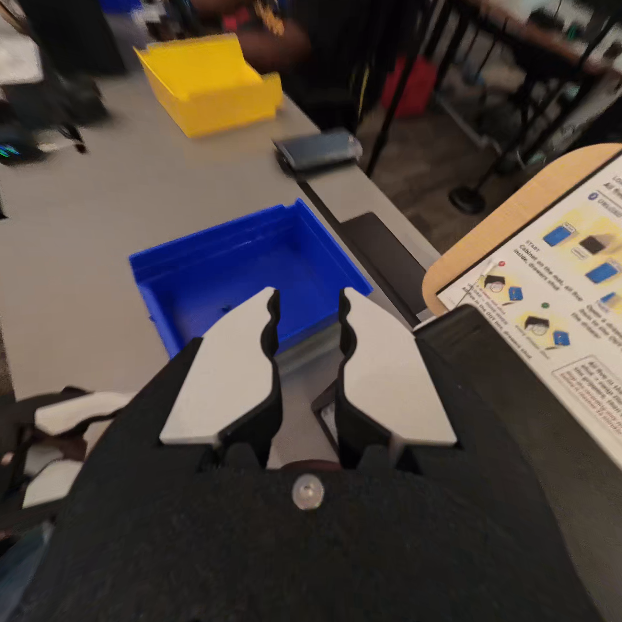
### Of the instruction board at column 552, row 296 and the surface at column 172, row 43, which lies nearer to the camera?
Going with the instruction board at column 552, row 296.

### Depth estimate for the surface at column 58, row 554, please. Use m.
Looks like 0.045 metres.

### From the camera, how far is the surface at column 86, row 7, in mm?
616 millimetres from the camera.

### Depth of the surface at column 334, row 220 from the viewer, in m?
Roughly 0.581 metres.

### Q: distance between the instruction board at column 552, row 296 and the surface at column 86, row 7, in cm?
Estimated: 110.8 centimetres.

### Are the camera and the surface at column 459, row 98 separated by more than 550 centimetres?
no

